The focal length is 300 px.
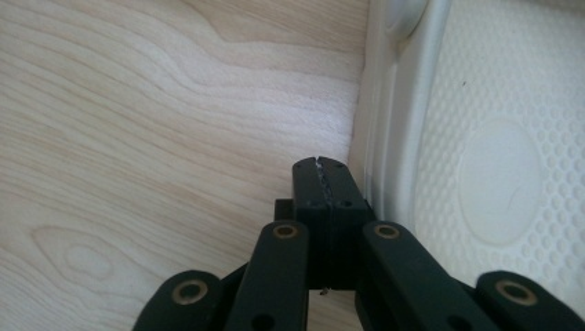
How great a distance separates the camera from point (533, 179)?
10.7cm

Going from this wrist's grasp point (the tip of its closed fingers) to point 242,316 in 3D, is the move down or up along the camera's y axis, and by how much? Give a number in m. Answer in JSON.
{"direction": "down", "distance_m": 0.018}

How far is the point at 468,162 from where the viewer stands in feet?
0.366

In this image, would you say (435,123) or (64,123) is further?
(64,123)

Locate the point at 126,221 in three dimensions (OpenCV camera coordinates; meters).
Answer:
(-0.076, 0.026, 0.137)

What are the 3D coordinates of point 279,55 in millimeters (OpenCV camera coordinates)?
(-6, -52, 141)

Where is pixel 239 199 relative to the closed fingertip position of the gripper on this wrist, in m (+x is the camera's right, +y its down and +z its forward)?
(-0.032, 0.009, 0.021)

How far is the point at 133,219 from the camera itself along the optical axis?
136mm

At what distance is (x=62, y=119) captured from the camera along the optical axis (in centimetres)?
14.8

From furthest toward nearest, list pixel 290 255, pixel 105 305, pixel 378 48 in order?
pixel 105 305
pixel 378 48
pixel 290 255

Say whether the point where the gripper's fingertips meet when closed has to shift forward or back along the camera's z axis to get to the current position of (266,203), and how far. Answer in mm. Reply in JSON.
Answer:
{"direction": "forward", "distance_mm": 19}

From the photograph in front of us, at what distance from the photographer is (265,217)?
0.131 meters

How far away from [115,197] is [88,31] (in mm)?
89

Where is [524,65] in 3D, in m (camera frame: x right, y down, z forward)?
(0.088, -0.038, 0.112)

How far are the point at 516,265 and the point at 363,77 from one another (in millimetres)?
91

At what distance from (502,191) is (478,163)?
1.3 cm

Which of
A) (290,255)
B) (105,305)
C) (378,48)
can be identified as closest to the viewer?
(290,255)

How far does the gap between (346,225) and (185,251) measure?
0.085m

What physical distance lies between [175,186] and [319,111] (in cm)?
7.4

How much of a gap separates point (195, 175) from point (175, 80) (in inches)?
1.89

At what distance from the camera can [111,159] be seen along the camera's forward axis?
14.2cm

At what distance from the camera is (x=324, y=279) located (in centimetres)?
8.1

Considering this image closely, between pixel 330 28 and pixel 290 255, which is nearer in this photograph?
pixel 290 255

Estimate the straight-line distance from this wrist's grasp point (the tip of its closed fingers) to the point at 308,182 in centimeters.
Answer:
2.3

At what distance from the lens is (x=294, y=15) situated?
0.144 meters

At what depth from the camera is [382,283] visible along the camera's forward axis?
6.1cm
